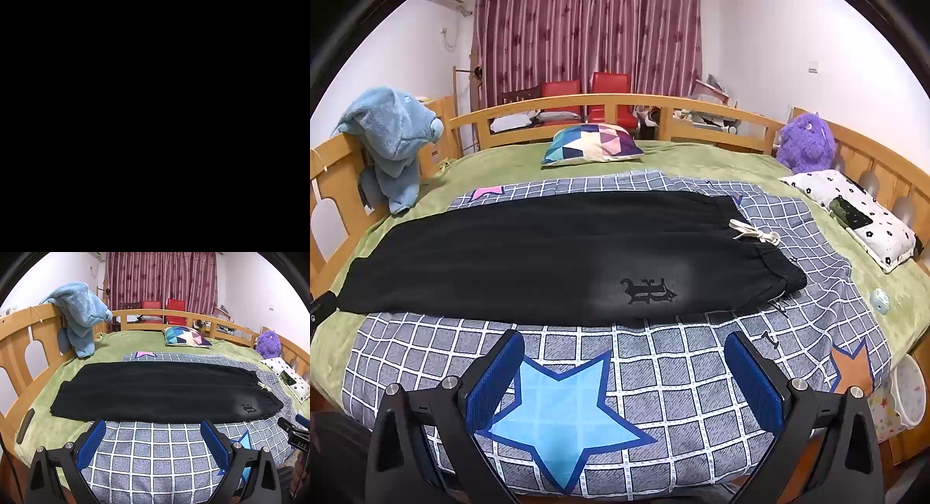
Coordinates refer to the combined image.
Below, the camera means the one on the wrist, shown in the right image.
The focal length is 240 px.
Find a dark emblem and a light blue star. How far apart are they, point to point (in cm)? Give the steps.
Dark emblem: pixel (647, 291), depth ≈ 31.5 cm
Light blue star: pixel (559, 411), depth ≈ 19.9 cm
Offset in the image plane ≈ 14.6 cm
Depth offset = 31.5 - 19.9 = 11.6 cm
Straight-line distance = √(offset in the image plane² + depth offset²) = √(14.6² + 11.6²) = 18.6 cm
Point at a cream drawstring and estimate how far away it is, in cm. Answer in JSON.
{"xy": [756, 234], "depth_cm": 42.0}
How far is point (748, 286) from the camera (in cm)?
32.0
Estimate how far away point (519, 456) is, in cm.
15.6
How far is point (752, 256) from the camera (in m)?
0.38
